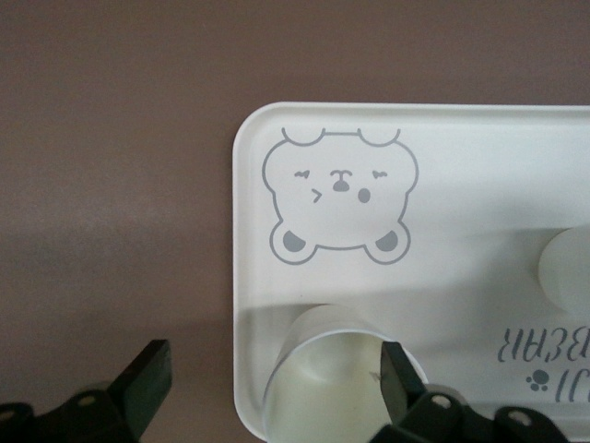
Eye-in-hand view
> Which of the point at (x=269, y=391) or the point at (x=211, y=139) is the shorter distance from the camera?
the point at (x=269, y=391)
> Check whether the distance from the camera to the point at (x=398, y=260) exceeds 37 centimeters.
no
> Range to the point at (x=87, y=289)?
around 23.9 centimeters
